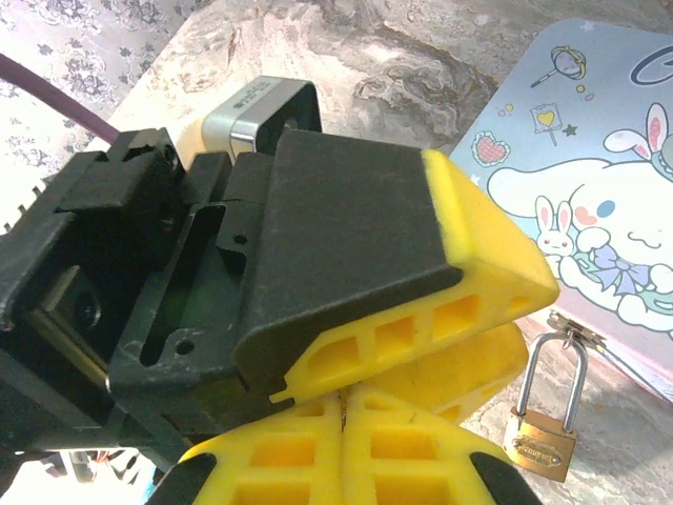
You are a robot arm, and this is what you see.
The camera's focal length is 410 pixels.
depth of the point at [523, 291]
=> 7.9 centimeters
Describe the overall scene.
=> A black robotic gripper with yellow, ribbed fingers reaches over a marble-patterned surface. To the right is a pastel case decorated with a white long-eared cartoon character, with a metal lock at its latch. A floral-patterned backdrop is visible at the upper left.
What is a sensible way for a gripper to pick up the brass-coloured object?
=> Grip its body by the sides.
What's the camera depth reading for the padlock at [539, 442]?
=> 19.5 centimeters
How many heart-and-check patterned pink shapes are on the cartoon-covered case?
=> One.
